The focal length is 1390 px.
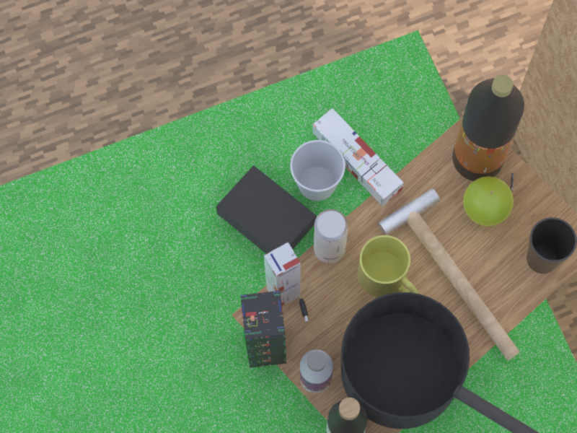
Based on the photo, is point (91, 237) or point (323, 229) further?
point (91, 237)

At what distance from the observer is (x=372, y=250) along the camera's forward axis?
230.3 cm

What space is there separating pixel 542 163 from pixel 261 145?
88.4 cm

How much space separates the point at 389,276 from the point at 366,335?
0.356 feet

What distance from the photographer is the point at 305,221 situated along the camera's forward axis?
7.562ft

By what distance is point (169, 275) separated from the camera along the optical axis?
7.617ft

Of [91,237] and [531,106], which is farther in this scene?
[531,106]

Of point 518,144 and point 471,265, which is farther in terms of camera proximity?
point 518,144

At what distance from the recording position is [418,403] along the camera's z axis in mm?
2244

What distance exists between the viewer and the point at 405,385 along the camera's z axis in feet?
7.394

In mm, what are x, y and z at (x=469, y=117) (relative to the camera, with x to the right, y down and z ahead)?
(282, -154, 2171)

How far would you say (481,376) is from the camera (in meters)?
2.264

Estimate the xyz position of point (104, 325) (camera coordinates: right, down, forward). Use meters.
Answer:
(-0.304, 0.180, 2.295)

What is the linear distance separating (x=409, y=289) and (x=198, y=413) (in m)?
0.395

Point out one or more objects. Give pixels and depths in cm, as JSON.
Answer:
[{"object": "hammer", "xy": [448, 265], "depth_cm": 229.5}, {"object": "mug", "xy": [384, 266], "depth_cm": 231.8}]

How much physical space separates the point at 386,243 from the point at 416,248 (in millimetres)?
75

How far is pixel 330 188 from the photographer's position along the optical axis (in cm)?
227.9

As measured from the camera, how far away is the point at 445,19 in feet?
10.735
